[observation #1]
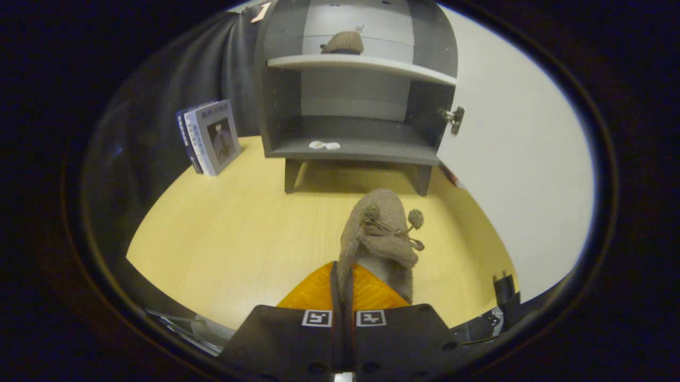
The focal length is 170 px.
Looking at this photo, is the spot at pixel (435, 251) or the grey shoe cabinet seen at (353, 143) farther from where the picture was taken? I think the grey shoe cabinet seen at (353, 143).
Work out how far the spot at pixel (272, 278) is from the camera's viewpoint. Maybe 0.222 m.
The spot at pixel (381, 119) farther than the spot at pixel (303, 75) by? About 0.122 m further away.
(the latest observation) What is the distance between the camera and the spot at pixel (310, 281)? Around 0.111 m.
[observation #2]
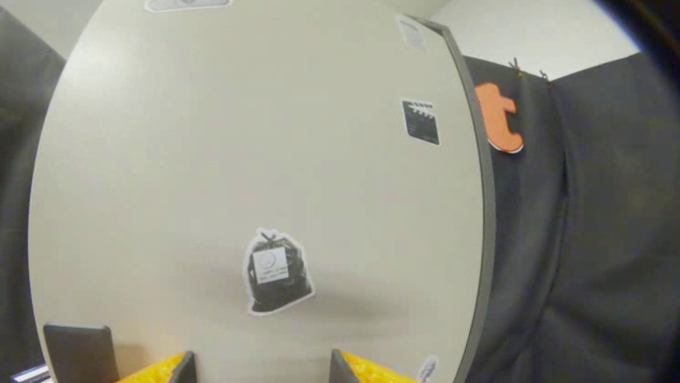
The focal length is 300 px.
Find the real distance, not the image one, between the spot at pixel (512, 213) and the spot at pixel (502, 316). I'd say 0.331 m.
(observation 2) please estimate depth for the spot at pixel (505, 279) Approximately 0.722 m.
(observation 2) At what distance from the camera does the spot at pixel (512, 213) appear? Roughly 0.742 m.
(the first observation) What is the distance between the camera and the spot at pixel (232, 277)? Somewhere near 0.207 m.
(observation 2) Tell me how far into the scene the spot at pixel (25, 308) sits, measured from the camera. It's 0.369 m away.
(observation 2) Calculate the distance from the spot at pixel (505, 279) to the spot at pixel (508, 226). It comes to 0.162 m.
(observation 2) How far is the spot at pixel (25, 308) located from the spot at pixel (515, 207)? 1.351 m or so.
